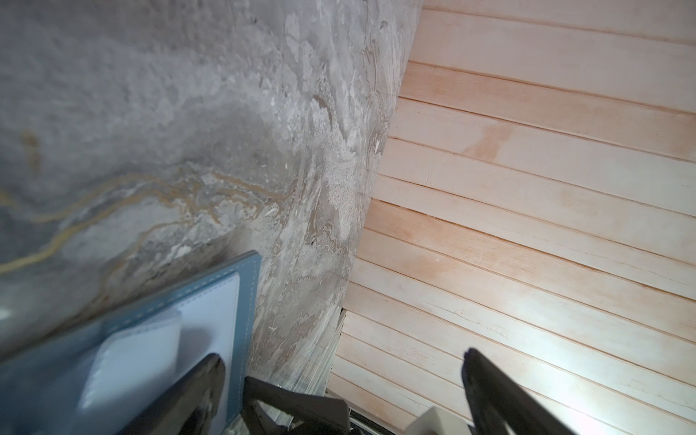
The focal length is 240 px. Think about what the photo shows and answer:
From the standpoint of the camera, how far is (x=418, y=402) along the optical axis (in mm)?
641

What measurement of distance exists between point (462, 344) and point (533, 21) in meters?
0.574

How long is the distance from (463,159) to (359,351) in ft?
1.673

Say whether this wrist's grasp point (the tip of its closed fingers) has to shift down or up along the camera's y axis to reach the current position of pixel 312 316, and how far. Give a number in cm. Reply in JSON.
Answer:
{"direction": "down", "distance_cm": 5.4}

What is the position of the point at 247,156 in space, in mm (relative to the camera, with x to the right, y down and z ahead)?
(-39, -26, 101)

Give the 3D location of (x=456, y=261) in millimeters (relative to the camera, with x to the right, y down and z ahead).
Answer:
(239, 72, 506)

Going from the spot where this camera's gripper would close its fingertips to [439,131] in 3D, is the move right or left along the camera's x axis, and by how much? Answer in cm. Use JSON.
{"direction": "right", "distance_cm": 18.3}

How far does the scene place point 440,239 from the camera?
504 millimetres

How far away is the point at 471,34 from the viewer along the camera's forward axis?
39.4cm

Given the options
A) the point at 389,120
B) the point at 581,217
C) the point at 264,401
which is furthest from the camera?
the point at 581,217

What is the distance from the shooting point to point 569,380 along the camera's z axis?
500mm

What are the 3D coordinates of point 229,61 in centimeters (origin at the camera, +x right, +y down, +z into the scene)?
(-3.6, -5.0, 7.9)

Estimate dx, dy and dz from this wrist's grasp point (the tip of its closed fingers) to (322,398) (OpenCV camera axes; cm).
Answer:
(-1.2, 6.1, 7.3)

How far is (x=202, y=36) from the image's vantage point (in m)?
0.069

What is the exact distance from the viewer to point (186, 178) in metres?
0.078

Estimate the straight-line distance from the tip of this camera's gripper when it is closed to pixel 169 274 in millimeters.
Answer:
68

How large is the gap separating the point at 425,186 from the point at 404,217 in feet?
0.243

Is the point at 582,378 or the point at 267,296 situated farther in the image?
the point at 582,378

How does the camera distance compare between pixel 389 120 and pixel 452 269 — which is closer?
pixel 389 120

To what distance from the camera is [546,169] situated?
0.414 m

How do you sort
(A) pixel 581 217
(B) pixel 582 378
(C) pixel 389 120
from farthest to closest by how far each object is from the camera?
(B) pixel 582 378 > (A) pixel 581 217 > (C) pixel 389 120

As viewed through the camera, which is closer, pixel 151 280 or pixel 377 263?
pixel 151 280

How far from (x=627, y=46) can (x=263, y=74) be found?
1.740 ft

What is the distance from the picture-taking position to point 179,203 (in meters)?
0.078

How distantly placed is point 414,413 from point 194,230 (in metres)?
0.783

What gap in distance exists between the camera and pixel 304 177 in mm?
157

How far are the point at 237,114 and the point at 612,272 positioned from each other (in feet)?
2.052
